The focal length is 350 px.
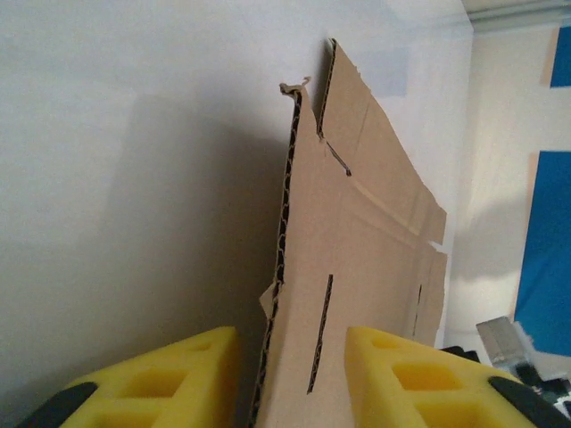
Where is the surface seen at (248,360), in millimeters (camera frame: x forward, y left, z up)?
(121, 13, -51)

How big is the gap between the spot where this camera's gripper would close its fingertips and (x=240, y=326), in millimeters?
28

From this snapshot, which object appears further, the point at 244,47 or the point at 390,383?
the point at 244,47

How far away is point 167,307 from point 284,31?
0.095 meters

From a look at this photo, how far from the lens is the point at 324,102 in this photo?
0.139 meters

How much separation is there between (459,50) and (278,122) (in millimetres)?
482

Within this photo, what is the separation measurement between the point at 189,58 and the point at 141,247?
47mm

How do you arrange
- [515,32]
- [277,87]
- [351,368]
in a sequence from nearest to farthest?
[351,368]
[277,87]
[515,32]

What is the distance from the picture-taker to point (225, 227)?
104 millimetres

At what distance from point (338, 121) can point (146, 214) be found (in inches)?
3.70

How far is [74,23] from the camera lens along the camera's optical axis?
2.46 inches

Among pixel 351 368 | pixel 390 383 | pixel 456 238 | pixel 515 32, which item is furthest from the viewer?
pixel 456 238

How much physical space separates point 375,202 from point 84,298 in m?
0.161

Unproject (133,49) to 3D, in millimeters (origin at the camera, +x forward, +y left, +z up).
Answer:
(73, 32, 34)

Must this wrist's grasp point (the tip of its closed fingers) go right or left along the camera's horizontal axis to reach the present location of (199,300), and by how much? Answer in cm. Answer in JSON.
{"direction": "left", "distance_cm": 2.6}

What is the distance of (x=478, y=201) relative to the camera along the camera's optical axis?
0.716 meters

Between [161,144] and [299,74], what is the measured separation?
6.9 cm

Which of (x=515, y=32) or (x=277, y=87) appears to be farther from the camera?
(x=515, y=32)

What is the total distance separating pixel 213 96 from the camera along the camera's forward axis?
0.094 m

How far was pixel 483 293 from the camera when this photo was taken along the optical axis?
2.476 ft

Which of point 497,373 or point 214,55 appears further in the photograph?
point 214,55

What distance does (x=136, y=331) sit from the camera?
0.266ft

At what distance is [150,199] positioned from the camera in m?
0.081

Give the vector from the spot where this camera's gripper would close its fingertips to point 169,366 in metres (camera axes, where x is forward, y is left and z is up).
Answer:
(-0.023, 0.025, 0.004)

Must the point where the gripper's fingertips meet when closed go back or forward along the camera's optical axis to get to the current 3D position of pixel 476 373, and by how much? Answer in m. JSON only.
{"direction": "back", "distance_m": 0.028}

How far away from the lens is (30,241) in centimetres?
6.0

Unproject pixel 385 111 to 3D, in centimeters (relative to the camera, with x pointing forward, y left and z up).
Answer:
(22.7, -6.5, 6.6)
